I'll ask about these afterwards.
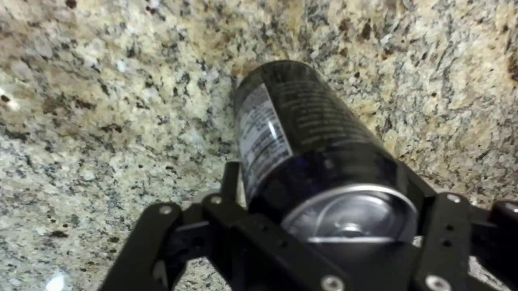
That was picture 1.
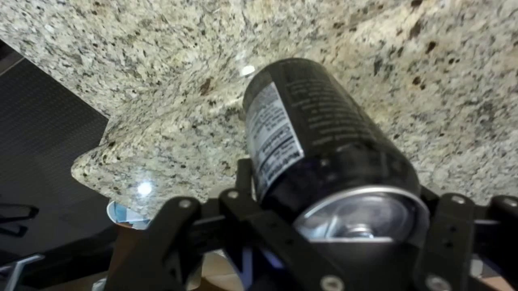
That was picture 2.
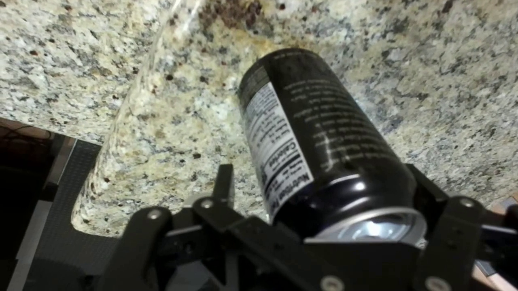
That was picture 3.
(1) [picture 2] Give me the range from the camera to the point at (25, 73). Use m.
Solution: 1.355
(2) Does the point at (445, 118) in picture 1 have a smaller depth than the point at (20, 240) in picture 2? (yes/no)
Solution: Yes.
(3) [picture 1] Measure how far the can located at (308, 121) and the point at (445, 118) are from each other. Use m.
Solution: 0.171
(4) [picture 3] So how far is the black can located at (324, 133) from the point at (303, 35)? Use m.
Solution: 0.082
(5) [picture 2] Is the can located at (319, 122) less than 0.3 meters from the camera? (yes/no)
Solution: Yes.
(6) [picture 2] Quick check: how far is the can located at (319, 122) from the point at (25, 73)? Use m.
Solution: 1.681
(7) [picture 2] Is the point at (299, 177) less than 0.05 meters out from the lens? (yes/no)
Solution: No.
